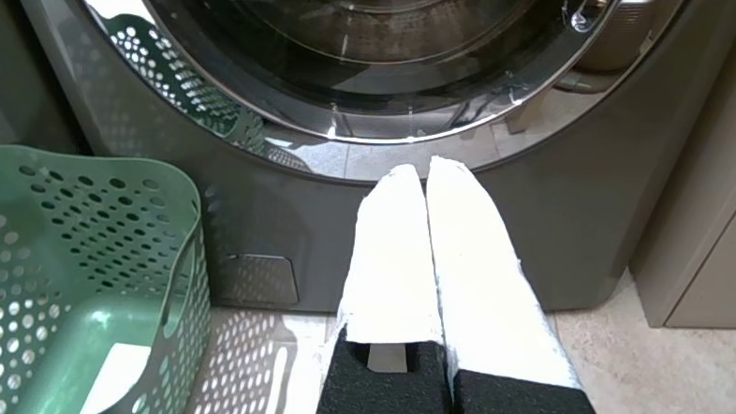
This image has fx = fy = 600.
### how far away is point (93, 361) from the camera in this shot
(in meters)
0.834 m.

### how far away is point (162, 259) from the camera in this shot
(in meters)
0.789 m.

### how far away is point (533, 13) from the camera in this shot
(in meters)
0.524 m.

